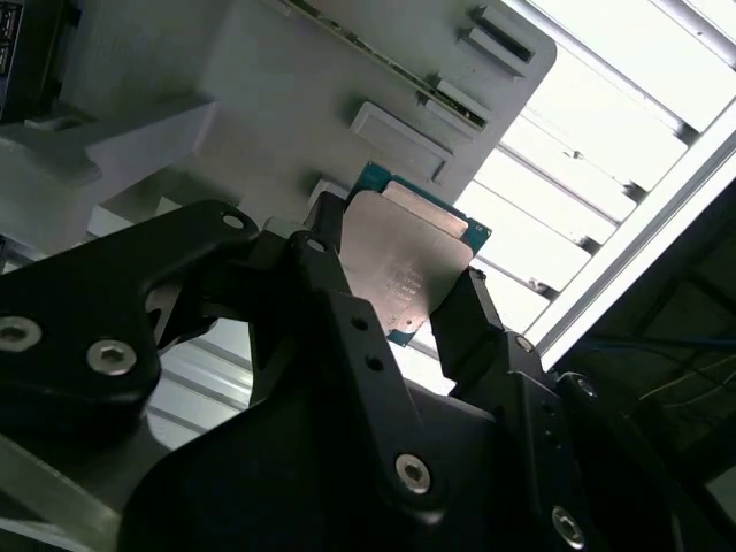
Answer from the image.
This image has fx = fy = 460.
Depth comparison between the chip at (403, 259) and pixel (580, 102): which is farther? Pixel (580, 102).
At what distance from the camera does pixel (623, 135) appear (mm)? About 254 mm.
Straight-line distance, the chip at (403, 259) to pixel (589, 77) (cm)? About 17.7 cm.
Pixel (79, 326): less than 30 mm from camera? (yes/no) No.
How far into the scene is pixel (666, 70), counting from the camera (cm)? About 23.8 cm.
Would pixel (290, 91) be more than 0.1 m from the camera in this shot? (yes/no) Yes.
